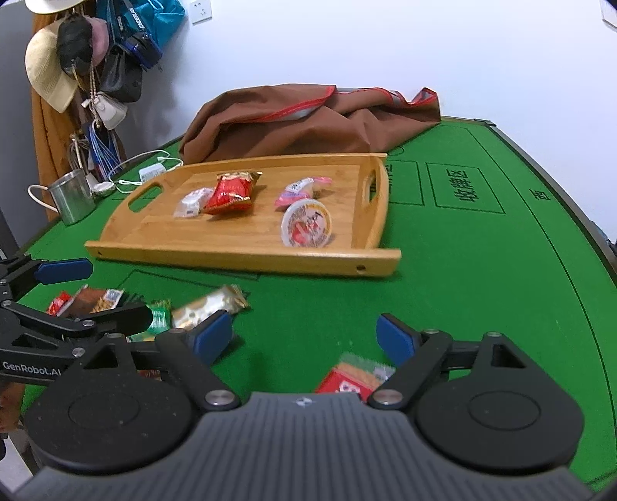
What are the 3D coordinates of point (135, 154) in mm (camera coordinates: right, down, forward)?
(-815, -442, 1174)

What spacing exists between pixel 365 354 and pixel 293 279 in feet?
0.318

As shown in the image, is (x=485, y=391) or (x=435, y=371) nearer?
(x=485, y=391)

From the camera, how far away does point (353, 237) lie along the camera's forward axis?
275 millimetres

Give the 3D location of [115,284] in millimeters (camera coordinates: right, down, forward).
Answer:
(-216, 45, 275)

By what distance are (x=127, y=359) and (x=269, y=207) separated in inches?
11.36

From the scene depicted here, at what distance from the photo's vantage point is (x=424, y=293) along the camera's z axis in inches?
8.74

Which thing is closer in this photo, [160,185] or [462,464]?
[462,464]

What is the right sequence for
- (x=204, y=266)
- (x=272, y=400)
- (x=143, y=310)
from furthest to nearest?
(x=204, y=266) → (x=143, y=310) → (x=272, y=400)

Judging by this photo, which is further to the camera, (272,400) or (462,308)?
(462,308)

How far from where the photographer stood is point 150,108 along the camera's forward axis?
100.3 centimetres

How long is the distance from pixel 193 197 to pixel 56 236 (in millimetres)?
357

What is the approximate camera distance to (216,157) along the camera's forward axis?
19.08 inches

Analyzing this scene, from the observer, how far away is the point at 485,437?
1.49 inches

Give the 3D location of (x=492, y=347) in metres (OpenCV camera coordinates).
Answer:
(0.061, 0.033, 0.074)

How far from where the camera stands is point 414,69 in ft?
2.249

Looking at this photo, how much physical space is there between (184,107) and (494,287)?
1.147 m

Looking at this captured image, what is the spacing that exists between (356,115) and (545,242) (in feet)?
1.198

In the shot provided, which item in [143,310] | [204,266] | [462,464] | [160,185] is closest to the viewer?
[462,464]

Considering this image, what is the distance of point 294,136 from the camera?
43.3cm

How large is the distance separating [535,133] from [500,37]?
32.5 centimetres

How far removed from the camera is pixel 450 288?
221 millimetres

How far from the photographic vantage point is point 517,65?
1.797 feet
